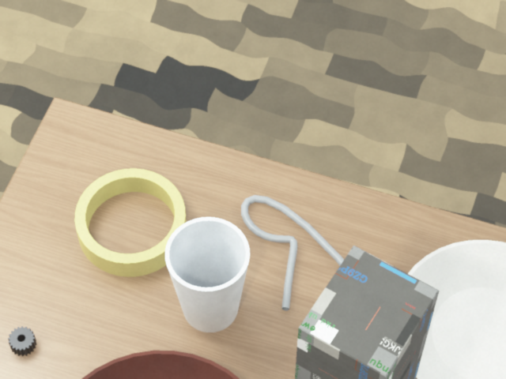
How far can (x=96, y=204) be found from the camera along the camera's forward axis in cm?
112.6

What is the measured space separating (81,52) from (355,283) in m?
1.463

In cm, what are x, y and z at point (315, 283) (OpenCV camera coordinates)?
(5.3, 8.0, 109.2)

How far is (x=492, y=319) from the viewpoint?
1070 mm

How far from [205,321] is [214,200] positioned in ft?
0.437

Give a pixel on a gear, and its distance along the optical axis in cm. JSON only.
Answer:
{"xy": [24, 337], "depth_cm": 105.8}

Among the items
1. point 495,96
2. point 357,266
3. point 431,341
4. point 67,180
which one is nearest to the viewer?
point 357,266

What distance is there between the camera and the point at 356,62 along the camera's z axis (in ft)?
7.340

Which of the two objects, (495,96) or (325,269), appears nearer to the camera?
(325,269)

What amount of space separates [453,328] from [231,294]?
7.63 inches

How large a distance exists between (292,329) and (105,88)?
1.207m

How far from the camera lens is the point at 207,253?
1052mm

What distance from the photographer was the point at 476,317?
1071mm

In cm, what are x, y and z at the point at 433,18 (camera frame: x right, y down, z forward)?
(32.0, -30.3, 228.9)

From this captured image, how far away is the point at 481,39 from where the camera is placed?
226.4 cm

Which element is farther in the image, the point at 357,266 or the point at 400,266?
the point at 400,266

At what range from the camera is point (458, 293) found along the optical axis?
1.083 m

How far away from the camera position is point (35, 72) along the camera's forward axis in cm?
222.5
